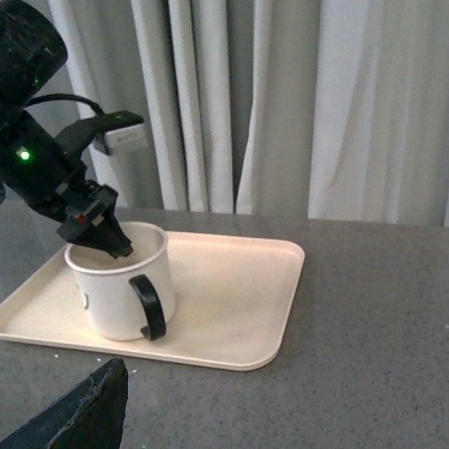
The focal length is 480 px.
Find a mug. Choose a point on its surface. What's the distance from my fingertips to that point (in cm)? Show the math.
Where the fingertips would meet: pixel (324, 375), depth ~ 10.0 cm
Mug: pixel (127, 295), depth ~ 42.4 cm
Ahead = object depth - fingertip depth = 42.4 - 10.0 = 32.4 cm
Right of the fingertips ~ -14.9 cm
Down from the fingertips ~ 0.2 cm
Straight-line distance = sqrt(ahead**2 + right**2 + down**2) = sqrt(32.4**2 + (-14.9)**2 + 0.2**2) = 35.7 cm
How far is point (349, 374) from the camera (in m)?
0.427
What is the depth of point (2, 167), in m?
0.361
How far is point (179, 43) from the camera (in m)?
0.571
